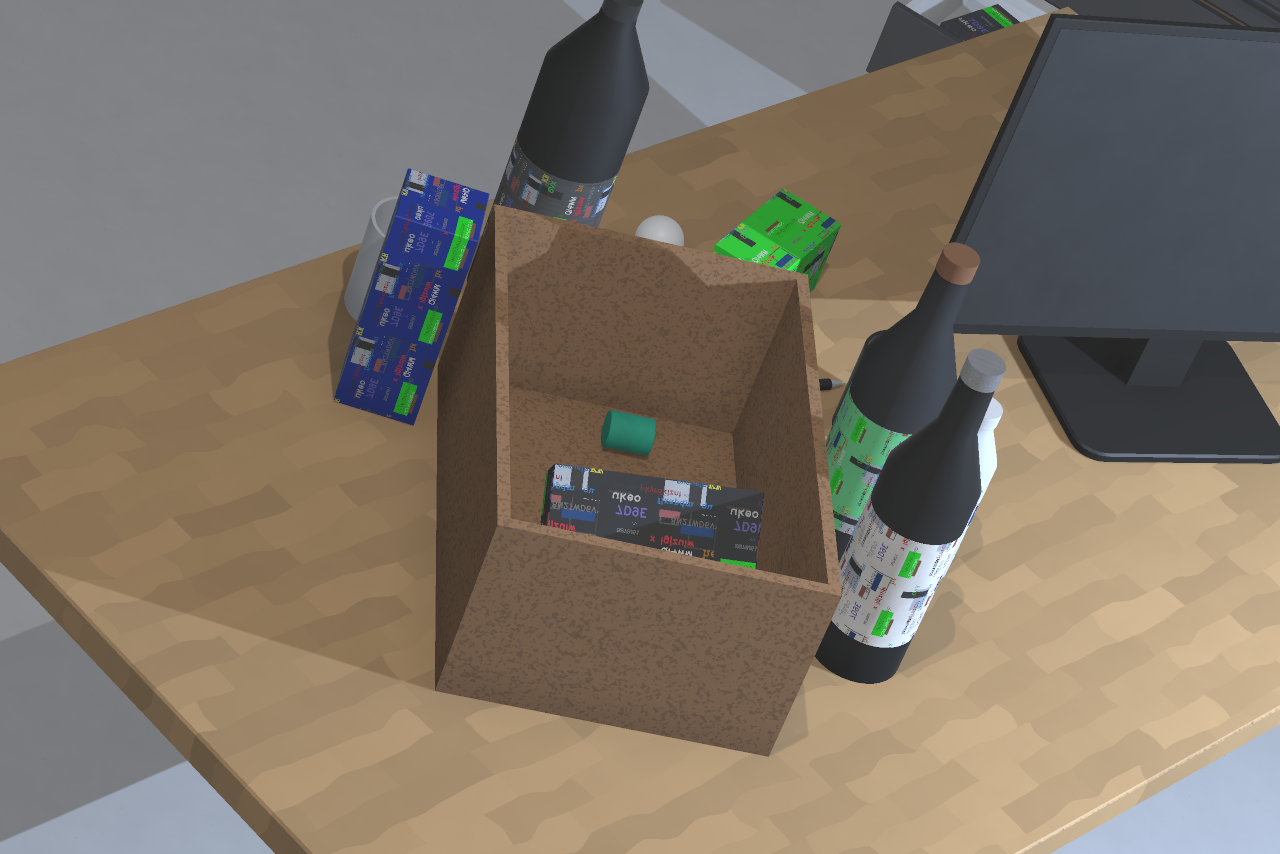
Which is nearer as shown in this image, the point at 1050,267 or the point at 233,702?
the point at 233,702

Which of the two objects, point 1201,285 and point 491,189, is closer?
point 1201,285

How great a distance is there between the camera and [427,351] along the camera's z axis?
122.45 inches

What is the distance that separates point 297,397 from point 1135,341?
30.53 inches

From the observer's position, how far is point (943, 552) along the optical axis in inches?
118.44

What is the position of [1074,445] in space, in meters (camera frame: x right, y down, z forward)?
(0.372, 0.016, 3.399)

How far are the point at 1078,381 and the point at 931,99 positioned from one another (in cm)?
41.1

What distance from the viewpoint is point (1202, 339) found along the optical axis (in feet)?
11.326

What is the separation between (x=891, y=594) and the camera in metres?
3.027

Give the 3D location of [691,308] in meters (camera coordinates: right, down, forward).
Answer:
(0.041, -0.095, 3.183)

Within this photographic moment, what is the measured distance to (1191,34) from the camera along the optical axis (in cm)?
319.1

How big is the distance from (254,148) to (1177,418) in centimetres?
147.2

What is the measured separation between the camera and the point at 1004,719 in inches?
122.23

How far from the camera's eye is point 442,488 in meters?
3.083

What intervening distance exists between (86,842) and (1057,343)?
1.011 m

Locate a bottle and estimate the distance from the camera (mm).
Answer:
[896,389], 3066 mm

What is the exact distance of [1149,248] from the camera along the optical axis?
3.350 metres

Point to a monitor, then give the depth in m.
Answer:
(1137,234), 3.333 m

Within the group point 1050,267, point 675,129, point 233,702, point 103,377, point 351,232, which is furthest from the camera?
point 675,129
